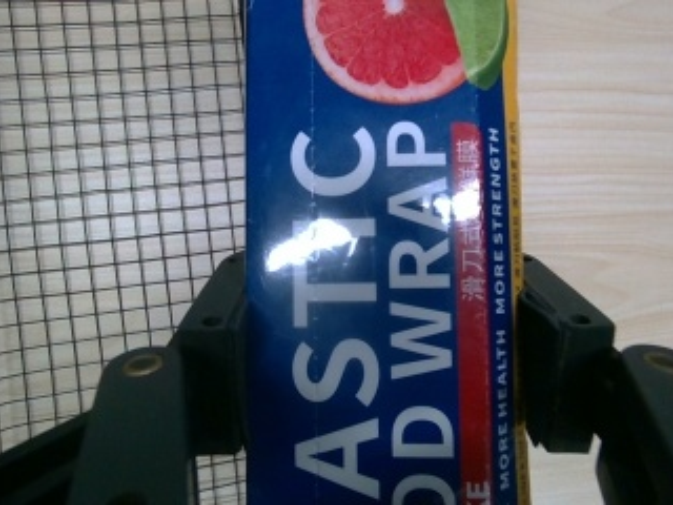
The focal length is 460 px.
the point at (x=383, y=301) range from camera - 8 centimetres.
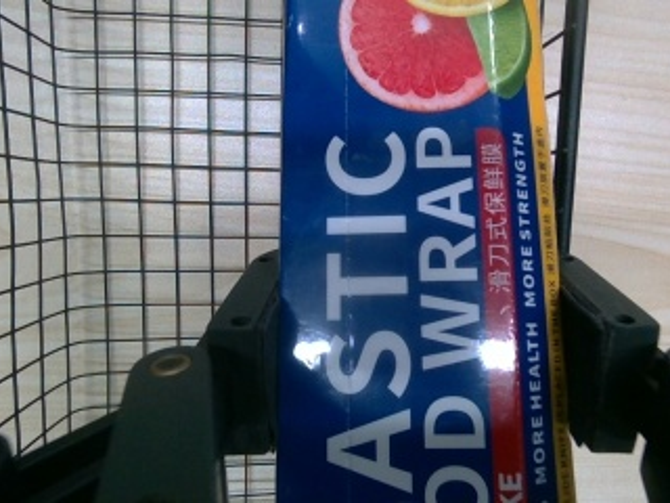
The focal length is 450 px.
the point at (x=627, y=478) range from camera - 19 centimetres.
